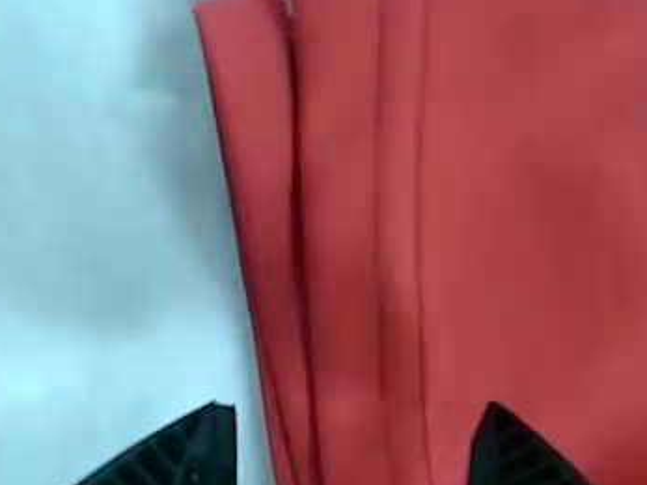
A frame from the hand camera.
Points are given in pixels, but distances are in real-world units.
Operator: Please determine how far apart the spot at pixel x=355, y=387 and the spot at pixel x=75, y=362 are. Roughly is fine.
Robot: Approximately 0.05m
Operator: Please determine how far apart the spot at pixel x=178, y=21 and the spot at pixel x=260, y=388 are. Roughly is fine.
Robot: Approximately 0.06m
Operator: Please determine how far apart the spot at pixel x=612, y=467 and the spot at pixel x=362, y=217 are. Roughly is fine.
Robot: Approximately 0.06m
Operator: Which is the more faraway one, the spot at pixel x=612, y=467 or the spot at pixel x=178, y=21?
Robot: The spot at pixel x=612, y=467
Operator: Tell me the distance between the camera and the spot at pixel x=355, y=387. Roughly is fine.
Robot: Approximately 0.13m
Operator: For this image, determine the depth of the spot at pixel x=260, y=388. Roughly is fine.
Robot: Approximately 0.14m
Operator: Determine whether the spot at pixel x=386, y=377 is located at a distance greater than 0.05m from the camera. Answer yes or no.
Robot: Yes
Operator: Depth reading at the spot at pixel x=75, y=362? Roughly is fine.
Robot: Approximately 0.14m
